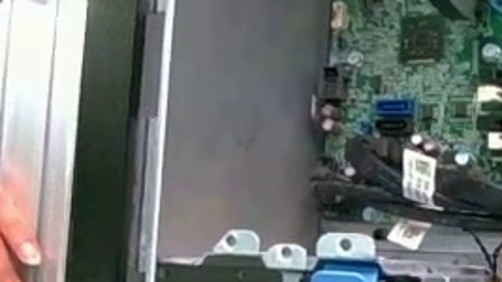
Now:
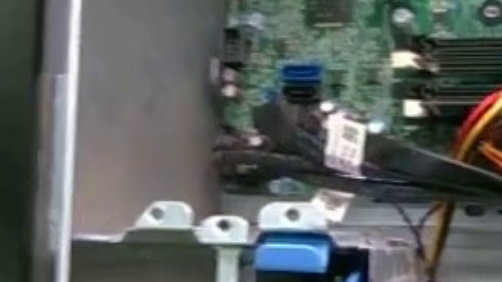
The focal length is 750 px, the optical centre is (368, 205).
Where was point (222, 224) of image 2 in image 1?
[285, 251]
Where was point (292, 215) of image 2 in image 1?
[345, 244]
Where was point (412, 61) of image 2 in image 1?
[497, 94]
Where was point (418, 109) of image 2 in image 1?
[499, 142]
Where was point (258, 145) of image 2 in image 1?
[349, 176]
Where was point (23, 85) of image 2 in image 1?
[121, 129]
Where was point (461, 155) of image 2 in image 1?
out of view
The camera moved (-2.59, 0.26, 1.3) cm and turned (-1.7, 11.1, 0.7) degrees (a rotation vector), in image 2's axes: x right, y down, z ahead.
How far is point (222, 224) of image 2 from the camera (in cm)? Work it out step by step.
Match in image 1: (285, 251)
Lens distortion: small
Corrected for the turn = (285, 251) rotated by (1.7, -11.1, -0.7) degrees = (133, 232)
Shift in x = 133 - 222 = -89 px
Pixels from centre = 133 - 368 = -235 px
Depth = (focal length * move right - pixels from centre * move ahead) / shift = (750 * (-2.59) - (-235) * 1.3) / (-89) = (-1942.5 - (-305.5)) / (-89) = -1637 / (-89) = 18.4 cm
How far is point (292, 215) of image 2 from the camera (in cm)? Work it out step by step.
Match in image 1: (345, 244)
Lens distortion: small
Corrected for the turn = (345, 244) rotated by (1.7, -11.1, -0.7) degrees = (197, 224)
Shift in x = 197 - 292 = -95 px
Pixels from centre = 197 - 368 = -171 px
Depth = (focal length * move right - pixels from centre * move ahead) / shift = (750 * (-2.59) - (-171) * 1.3) / (-95) = (-1942.5 - (-222.3)) / (-95) = -1720.2 / (-95) = 18.1 cm
